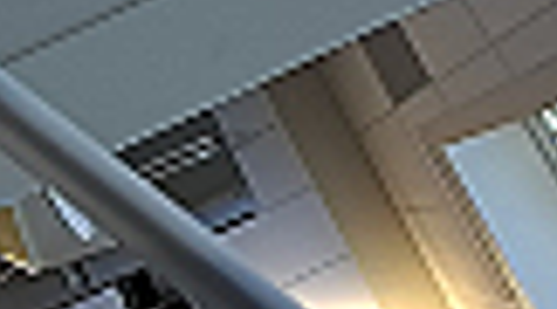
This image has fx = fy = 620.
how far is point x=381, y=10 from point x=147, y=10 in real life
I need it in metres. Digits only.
0.182
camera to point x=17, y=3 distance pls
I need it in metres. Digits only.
0.423
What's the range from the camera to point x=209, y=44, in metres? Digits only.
0.463
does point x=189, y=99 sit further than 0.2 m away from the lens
yes
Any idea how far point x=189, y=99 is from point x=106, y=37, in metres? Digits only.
0.077
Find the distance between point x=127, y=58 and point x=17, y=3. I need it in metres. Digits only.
0.090
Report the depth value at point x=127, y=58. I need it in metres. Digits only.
0.447
